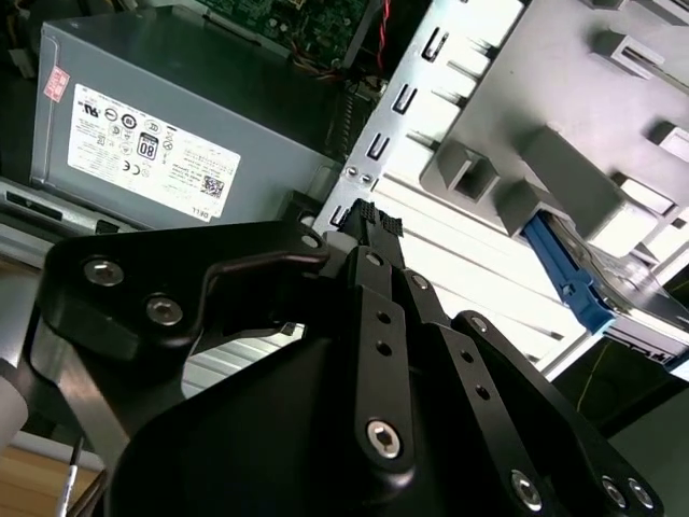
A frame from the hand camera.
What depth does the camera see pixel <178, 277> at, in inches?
3.1 inches
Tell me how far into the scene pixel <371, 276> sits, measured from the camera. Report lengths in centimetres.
11.2 centimetres
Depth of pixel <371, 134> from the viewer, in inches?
7.0 inches
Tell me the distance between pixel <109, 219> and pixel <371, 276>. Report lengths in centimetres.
16.6 centimetres
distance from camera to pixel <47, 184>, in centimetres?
21.3 centimetres
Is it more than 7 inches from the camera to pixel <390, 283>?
no
